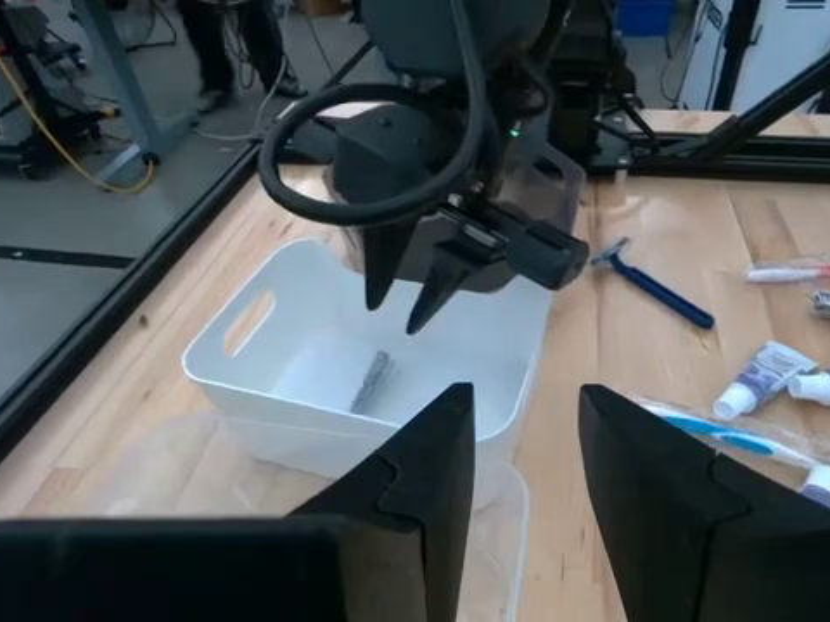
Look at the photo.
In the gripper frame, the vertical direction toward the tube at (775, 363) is down.
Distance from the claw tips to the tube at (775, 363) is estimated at 13.8 inches.
